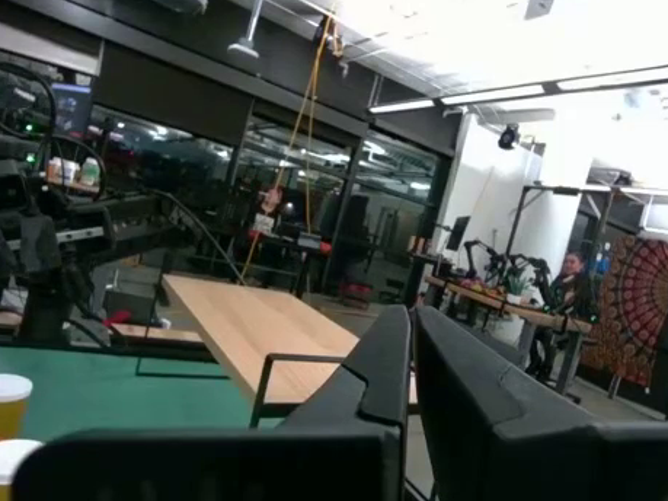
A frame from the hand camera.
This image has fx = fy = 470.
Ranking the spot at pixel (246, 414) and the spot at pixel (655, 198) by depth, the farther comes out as the spot at pixel (655, 198).
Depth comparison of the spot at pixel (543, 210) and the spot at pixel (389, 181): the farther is the spot at pixel (389, 181).
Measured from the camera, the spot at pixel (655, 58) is 3.04 meters away.
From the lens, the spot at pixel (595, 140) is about 4.25 meters away.
